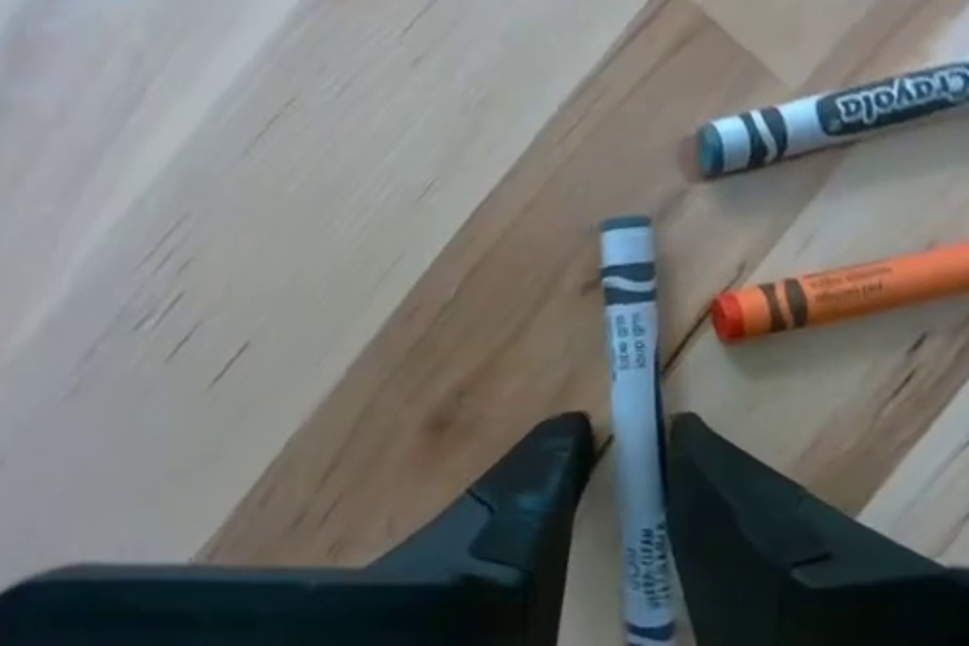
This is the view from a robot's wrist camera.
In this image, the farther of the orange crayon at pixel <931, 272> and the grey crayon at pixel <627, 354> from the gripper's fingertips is the orange crayon.
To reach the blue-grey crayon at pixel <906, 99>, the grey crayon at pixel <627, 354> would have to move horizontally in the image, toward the right.
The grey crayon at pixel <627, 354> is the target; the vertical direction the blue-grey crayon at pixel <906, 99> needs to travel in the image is down.
